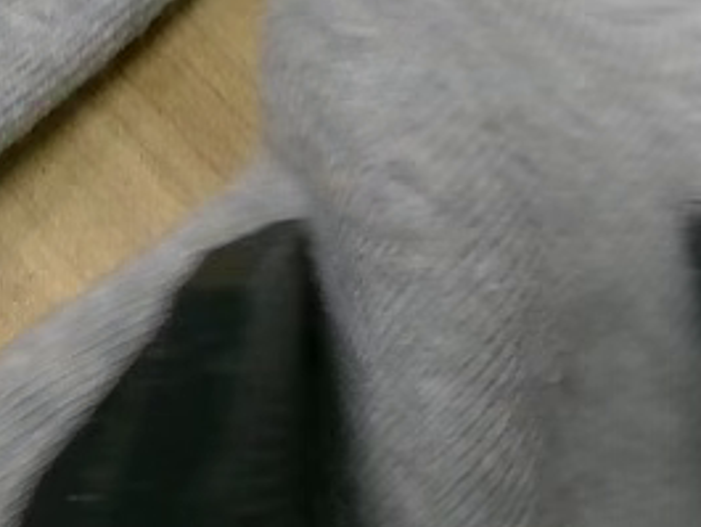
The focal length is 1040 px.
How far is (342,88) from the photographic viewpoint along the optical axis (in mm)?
89

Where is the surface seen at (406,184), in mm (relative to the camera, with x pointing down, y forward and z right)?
(-7, 85, 5)

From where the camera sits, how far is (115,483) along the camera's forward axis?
0.07 metres

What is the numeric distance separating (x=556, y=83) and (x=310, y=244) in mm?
29

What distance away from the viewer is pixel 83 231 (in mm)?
118

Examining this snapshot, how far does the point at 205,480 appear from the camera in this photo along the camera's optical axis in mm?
68

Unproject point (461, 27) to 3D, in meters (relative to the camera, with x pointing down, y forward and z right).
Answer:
(-0.023, 0.097, 0.011)

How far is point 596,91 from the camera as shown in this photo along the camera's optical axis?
10.2 cm

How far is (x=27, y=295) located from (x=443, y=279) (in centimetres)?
5.4

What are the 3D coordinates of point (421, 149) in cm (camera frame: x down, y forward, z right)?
(-1.0, 8.6, 0.6)

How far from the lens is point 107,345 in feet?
0.33

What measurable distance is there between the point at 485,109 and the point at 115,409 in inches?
1.59

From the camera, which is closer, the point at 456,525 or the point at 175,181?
the point at 456,525

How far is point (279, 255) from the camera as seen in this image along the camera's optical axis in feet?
0.29

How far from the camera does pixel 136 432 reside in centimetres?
7.1

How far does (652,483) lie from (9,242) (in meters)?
0.07

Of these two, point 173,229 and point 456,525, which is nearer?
point 456,525

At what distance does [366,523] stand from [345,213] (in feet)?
0.08

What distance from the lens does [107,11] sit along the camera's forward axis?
11.6 cm

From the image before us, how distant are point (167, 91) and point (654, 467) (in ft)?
0.22
